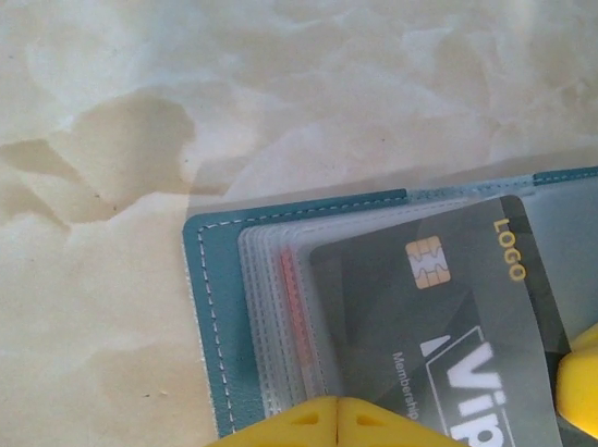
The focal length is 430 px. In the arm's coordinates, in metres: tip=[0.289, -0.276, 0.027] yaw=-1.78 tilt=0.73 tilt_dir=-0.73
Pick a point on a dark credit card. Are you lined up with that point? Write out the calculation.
Dark credit card: pixel (428, 315)
Going straight down, the gripper lands at: (313, 409)
Offset right in the image: about 0.021 m
Offset up in the image: about 0.023 m
Image right, in the arm's axes = (cos(yaw), sin(yaw)) = (cos(-1.78), sin(-1.78)) = (-0.208, -0.978)
Image up, in the arm's axes = (-sin(yaw), cos(yaw)) = (0.978, -0.208)
Move = offset right * image right + offset up * image up = 0.021 * (-0.208, -0.978) + 0.023 * (0.978, -0.208) = (0.018, -0.025) m
New position = tip + move = (0.289, -0.276) + (0.018, -0.025) = (0.307, -0.301) m
Length of the move = sqrt(0.018^2 + (-0.025)^2) = 0.031 m
Lined up (within 0.02 m)? 0.031 >= 0.02, so no
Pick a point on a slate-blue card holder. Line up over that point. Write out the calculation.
Slate-blue card holder: pixel (216, 315)
Going straight down, the gripper lands at: (313, 409)
Offset right in the image: about -0.024 m
Offset up in the image: about 0.022 m
Image right, in the arm's axes = (cos(yaw), sin(yaw)) = (cos(-1.78), sin(-1.78)) = (-0.208, -0.978)
Image up, in the arm's axes = (-sin(yaw), cos(yaw)) = (0.978, -0.208)
Move = offset right * image right + offset up * image up = -0.024 * (-0.208, -0.978) + 0.022 * (0.978, -0.208) = (0.027, 0.019) m
New position = tip + move = (0.289, -0.276) + (0.027, 0.019) = (0.316, -0.257) m
Length of the move = sqrt(0.027^2 + 0.019^2) = 0.033 m
Lined up before moving (within 0.02 m)? 0.033 >= 0.02, so no
